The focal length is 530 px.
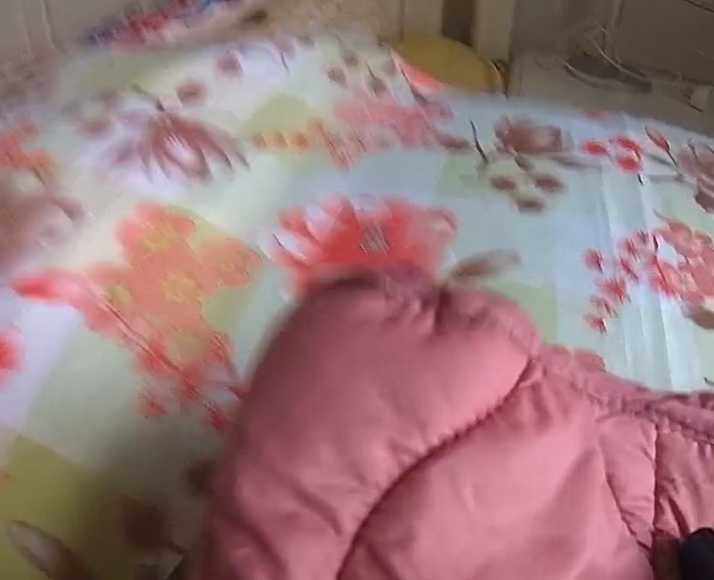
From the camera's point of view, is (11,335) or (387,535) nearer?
(387,535)

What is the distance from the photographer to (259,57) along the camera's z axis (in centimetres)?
30.2

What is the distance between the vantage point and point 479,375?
0.353 ft

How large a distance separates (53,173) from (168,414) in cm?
13.1

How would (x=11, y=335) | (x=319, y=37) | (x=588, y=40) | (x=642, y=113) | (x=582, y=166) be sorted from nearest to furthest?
(x=11, y=335) → (x=582, y=166) → (x=319, y=37) → (x=642, y=113) → (x=588, y=40)

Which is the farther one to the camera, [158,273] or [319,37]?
[319,37]

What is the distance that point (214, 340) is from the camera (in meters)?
0.185

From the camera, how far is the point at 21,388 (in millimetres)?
149

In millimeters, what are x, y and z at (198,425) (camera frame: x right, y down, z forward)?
(-52, 41, 163)

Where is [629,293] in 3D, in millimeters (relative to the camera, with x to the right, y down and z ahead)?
(110, -1, 197)

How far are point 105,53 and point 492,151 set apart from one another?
272 millimetres

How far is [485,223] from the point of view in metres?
0.233

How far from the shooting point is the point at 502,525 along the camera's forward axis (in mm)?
88

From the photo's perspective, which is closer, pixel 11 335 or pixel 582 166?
pixel 11 335

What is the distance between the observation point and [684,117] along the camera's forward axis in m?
0.689

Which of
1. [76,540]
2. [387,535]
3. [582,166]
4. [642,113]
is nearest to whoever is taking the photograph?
[387,535]

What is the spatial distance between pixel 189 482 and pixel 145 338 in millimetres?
54

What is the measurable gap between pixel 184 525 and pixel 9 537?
0.188 ft

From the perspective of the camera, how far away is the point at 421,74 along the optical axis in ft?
1.171

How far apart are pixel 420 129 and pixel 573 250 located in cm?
12.9

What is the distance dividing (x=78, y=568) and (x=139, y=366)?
0.070 m

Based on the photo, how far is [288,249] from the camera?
0.727 ft

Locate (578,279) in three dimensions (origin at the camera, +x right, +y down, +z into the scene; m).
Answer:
(0.089, -0.006, 0.205)
